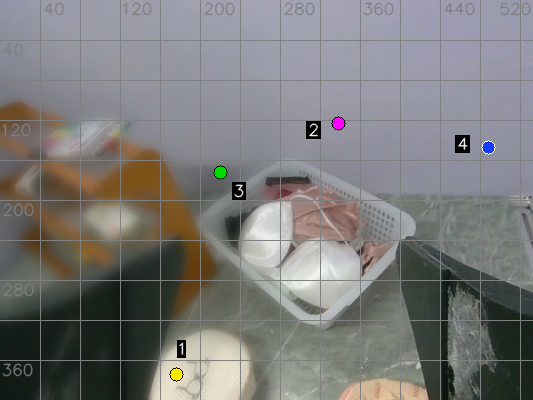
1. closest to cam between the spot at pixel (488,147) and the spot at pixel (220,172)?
the spot at pixel (488,147)
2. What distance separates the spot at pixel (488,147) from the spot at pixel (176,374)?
68.7 cm
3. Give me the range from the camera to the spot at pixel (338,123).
73.4 cm
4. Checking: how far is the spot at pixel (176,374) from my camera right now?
56.1 cm
